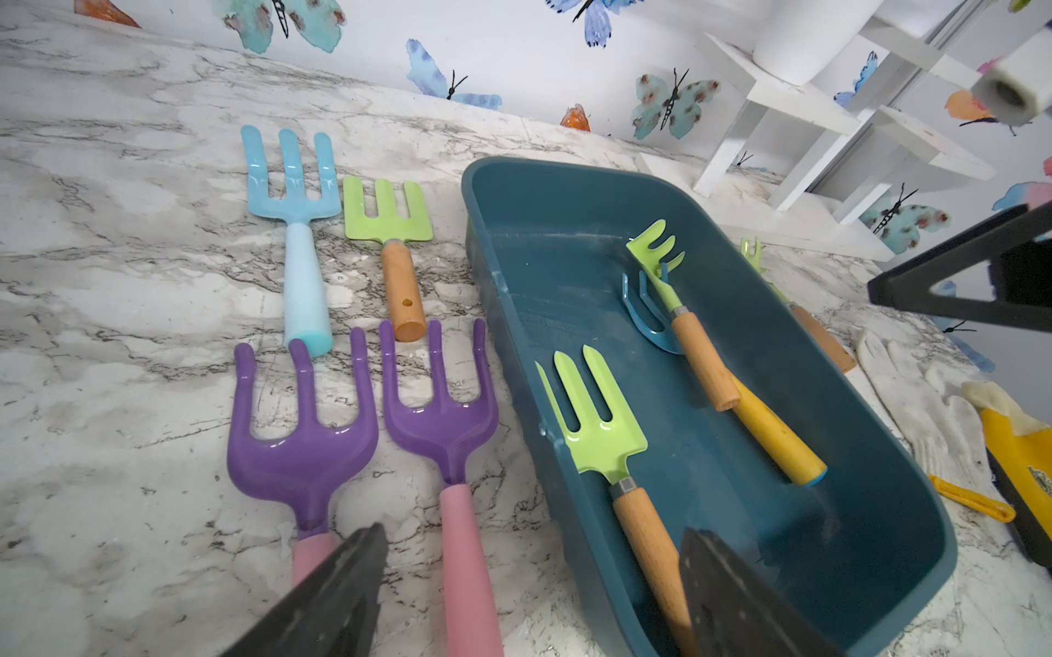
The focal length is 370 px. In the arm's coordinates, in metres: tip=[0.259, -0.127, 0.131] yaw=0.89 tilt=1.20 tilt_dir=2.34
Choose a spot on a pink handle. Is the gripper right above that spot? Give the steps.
Pink handle: pixel (473, 628)
Where the gripper would land: (466, 601)
Gap right in the picture ≈ 0.004 m
Gap up in the picture ≈ -0.010 m
Picture right, in the arm's axes = (cos(yaw), sin(yaw)) = (cos(0.89), sin(0.89)) = (0.629, 0.777)
Picture up, in the arm's axes = (-sin(yaw), cos(yaw)) = (-0.777, 0.629)
Move = gap right * picture right + gap up * picture up = 0.004 * (0.629, 0.777) + (-0.010) * (-0.777, 0.629) = (0.010, -0.003) m
Target = tip + move = (0.259, -0.127) + (0.010, -0.003) = (0.269, -0.130) m
Distance to move = sqrt(0.010^2 + (-0.003)^2) = 0.010 m
Lined up (within 0.02 m)? 0.010 < 0.02, so yes
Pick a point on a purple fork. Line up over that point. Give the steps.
Purple fork: pixel (293, 471)
Where the gripper would land: (466, 601)
Gap right in the picture ≈ -0.092 m
Gap up in the picture ≈ 0.050 m
Picture right, in the arm's axes = (cos(yaw), sin(yaw)) = (cos(0.89), sin(0.89)) = (0.629, 0.777)
Picture up, in the arm's axes = (-sin(yaw), cos(yaw)) = (-0.777, 0.629)
Move = gap right * picture right + gap up * picture up = -0.092 * (0.629, 0.777) + 0.050 * (-0.777, 0.629) = (-0.097, -0.040) m
Target = tip + move = (0.259, -0.127) + (-0.097, -0.040) = (0.162, -0.167) m
Distance to move = sqrt((-0.097)^2 + (-0.040)^2) = 0.105 m
Lined up already (within 0.02 m)? 0.105 >= 0.02, so no
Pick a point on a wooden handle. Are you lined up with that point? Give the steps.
Wooden handle: pixel (707, 363)
Where the gripper would land: (466, 601)
Gap right in the picture ≈ 0.171 m
Gap up in the picture ≈ 0.148 m
Picture right, in the arm's axes = (cos(yaw), sin(yaw)) = (cos(0.89), sin(0.89)) = (0.629, 0.777)
Picture up, in the arm's axes = (-sin(yaw), cos(yaw)) = (-0.777, 0.629)
Move = gap right * picture right + gap up * picture up = 0.171 * (0.629, 0.777) + 0.148 * (-0.777, 0.629) = (-0.007, 0.226) m
Target = tip + move = (0.259, -0.127) + (-0.007, 0.226) = (0.252, 0.099) m
Distance to move = sqrt((-0.007)^2 + 0.226^2) = 0.226 m
Lined up (within 0.02 m)? 0.226 >= 0.02, so no
